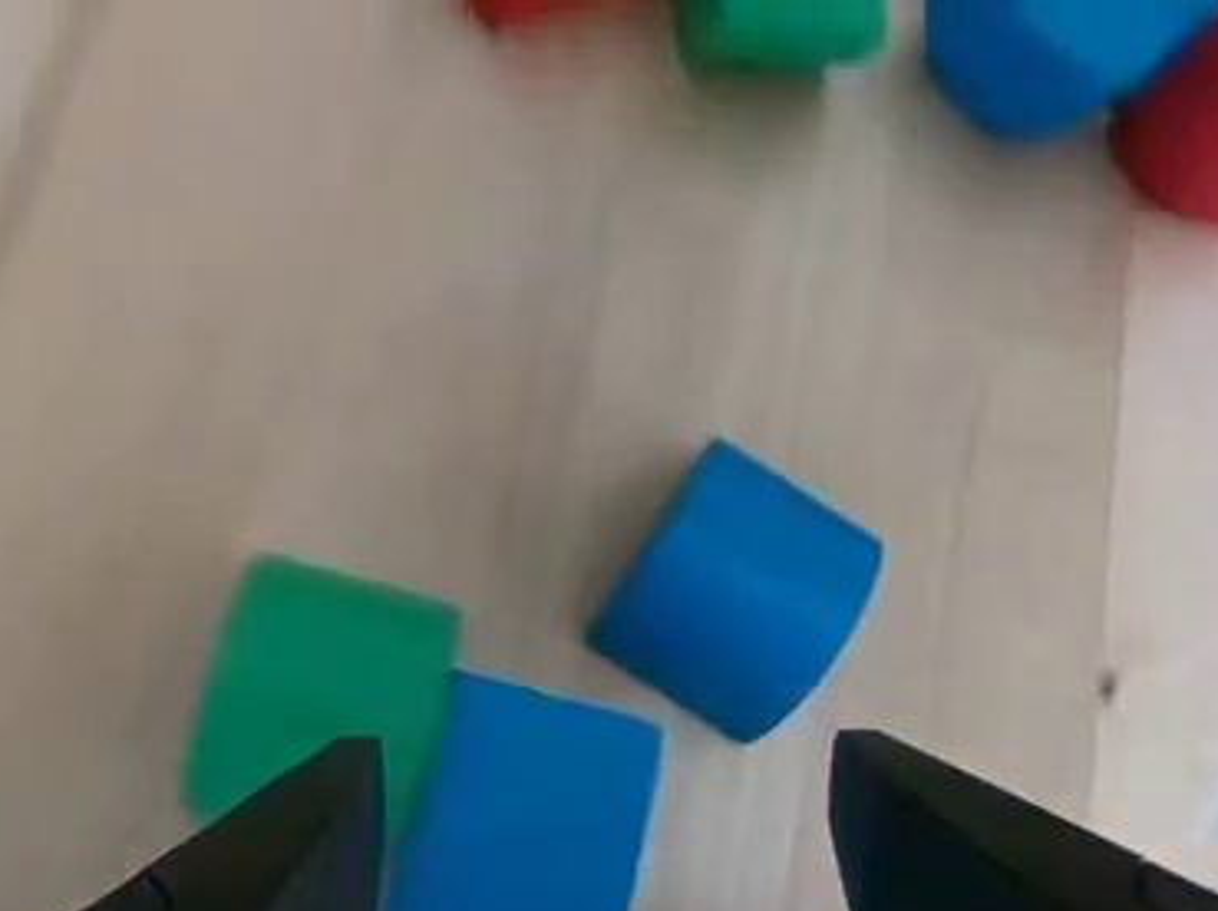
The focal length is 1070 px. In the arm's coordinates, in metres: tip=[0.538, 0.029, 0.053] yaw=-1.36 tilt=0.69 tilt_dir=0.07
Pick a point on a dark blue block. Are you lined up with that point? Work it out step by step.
Dark blue block: at (519, 856)
Spot straight below the gripper: (564, 813)
Gap right in the picture ≈ -0.005 m
Gap up in the picture ≈ -0.005 m
Picture right, in the arm's axes = (cos(yaw), sin(yaw)) = (cos(-1.36), sin(-1.36)) = (0.209, -0.978)
Picture up, in the arm's axes = (-sin(yaw), cos(yaw)) = (0.978, 0.209)
Move = gap right × picture right + gap up × picture up = -0.005 × (0.209, -0.978) + (-0.005) × (0.978, 0.209) = (-0.006, 0.004) m
New position = tip + move = (0.538, 0.029) + (-0.006, 0.004) = (0.532, 0.033) m
Length of the move = √((-0.006)² + 0.004²) = 0.007 m
Lined up (within 0.02 m)? 0.007 < 0.02, so yes
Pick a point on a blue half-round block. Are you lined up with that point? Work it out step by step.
Blue half-round block: at (734, 608)
Spot straight below the gripper: (564, 813)
Gap right in the picture ≈ 0.025 m
Gap up in the picture ≈ 0.029 m
Picture right, in the arm's axes = (cos(yaw), sin(yaw)) = (cos(-1.36), sin(-1.36)) = (0.209, -0.978)
Picture up, in the arm's axes = (-sin(yaw), cos(yaw)) = (0.978, 0.209)
Move = gap right × picture right + gap up × picture up = 0.025 × (0.209, -0.978) + 0.029 × (0.978, 0.209) = (0.034, -0.018) m
New position = tip + move = (0.538, 0.029) + (0.034, -0.018) = (0.572, 0.011) m
Length of the move = √(0.034² + (-0.018)²) = 0.038 m
Lined up (within 0.02 m)? 0.038 ≥ 0.02, so no
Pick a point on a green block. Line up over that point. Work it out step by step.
Green block: at (338, 645)
Spot straight below the gripper: (564, 813)
Gap right in the picture ≈ -0.028 m
Gap up in the picture ≈ 0.020 m
Picture right, in the arm's axes = (cos(yaw), sin(yaw)) = (cos(-1.36), sin(-1.36)) = (0.209, -0.978)
Picture up, in the arm's axes = (-sin(yaw), cos(yaw)) = (0.978, 0.209)
Move = gap right × picture right + gap up × picture up = -0.028 × (0.209, -0.978) + 0.020 × (0.978, 0.209) = (0.014, 0.032) m
New position = tip + move = (0.538, 0.029) + (0.014, 0.032) = (0.552, 0.061) m
Length of the move = √(0.014² + 0.032²) = 0.035 m
Lined up before moving (within 0.02 m)? 0.035 ≥ 0.02, so no
